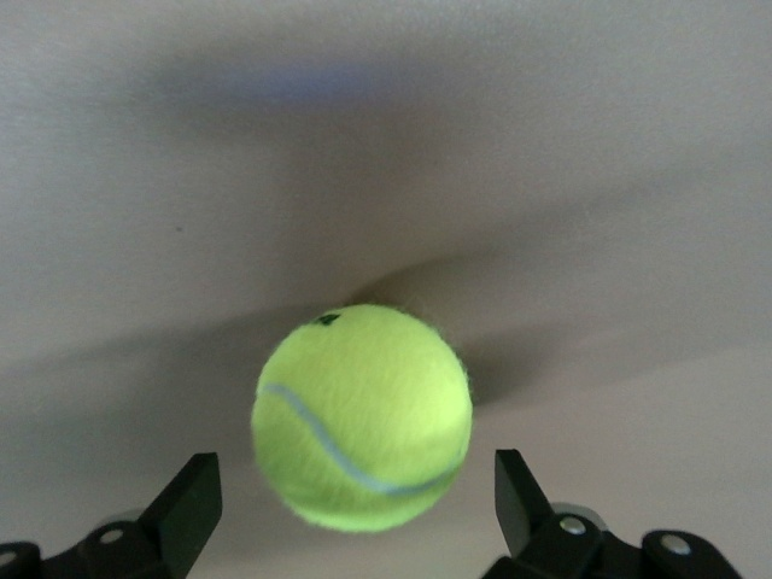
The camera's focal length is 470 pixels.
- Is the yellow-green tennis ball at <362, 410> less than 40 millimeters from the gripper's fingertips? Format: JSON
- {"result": false}
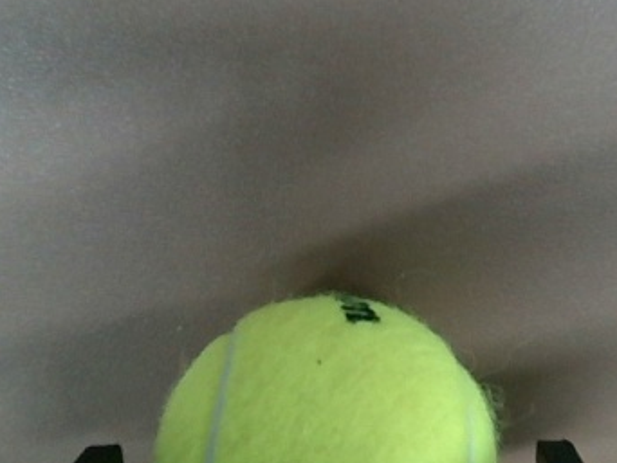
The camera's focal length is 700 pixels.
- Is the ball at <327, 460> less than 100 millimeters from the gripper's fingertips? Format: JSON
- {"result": true}
